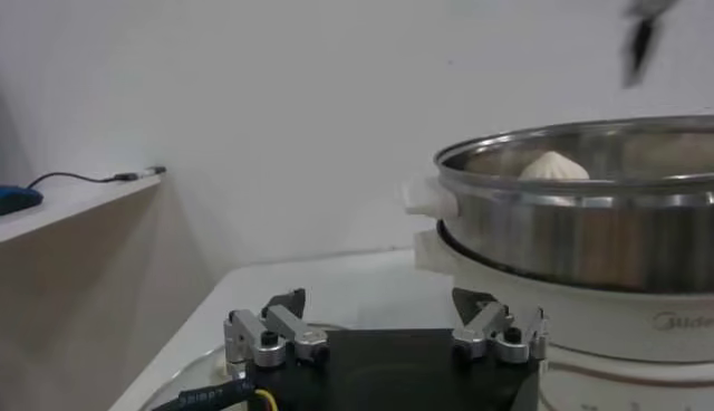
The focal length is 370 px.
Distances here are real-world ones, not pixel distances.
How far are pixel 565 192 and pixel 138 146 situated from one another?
0.71 meters

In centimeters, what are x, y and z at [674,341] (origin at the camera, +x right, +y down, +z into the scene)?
(19.6, 8.3, 22.7)

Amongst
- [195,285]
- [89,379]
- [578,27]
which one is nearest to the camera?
[578,27]

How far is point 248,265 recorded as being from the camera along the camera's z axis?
0.74m

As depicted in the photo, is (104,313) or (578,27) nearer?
(578,27)

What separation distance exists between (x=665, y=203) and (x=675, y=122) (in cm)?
25.9

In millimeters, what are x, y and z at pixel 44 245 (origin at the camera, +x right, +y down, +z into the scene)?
(-648, 74, 743)

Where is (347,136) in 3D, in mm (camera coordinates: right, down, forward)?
(-23, -128, 655)

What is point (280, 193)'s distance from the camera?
69.2 centimetres

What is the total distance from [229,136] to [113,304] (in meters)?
0.46

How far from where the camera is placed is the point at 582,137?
43.0cm

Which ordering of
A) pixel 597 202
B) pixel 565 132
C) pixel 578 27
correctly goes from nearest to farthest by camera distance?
1. pixel 597 202
2. pixel 565 132
3. pixel 578 27

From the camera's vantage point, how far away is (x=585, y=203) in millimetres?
221

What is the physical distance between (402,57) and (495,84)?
0.541 ft

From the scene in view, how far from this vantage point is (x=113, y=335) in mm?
803

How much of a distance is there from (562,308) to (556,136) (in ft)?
0.86

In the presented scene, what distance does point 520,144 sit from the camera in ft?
1.44

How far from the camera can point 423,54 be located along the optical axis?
0.61 metres

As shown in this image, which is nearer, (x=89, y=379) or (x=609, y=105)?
(x=609, y=105)

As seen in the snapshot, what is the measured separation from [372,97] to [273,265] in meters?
0.37

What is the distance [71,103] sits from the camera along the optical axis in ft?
2.17

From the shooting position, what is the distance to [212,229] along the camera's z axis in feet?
2.36

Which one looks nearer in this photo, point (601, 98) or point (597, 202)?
point (597, 202)
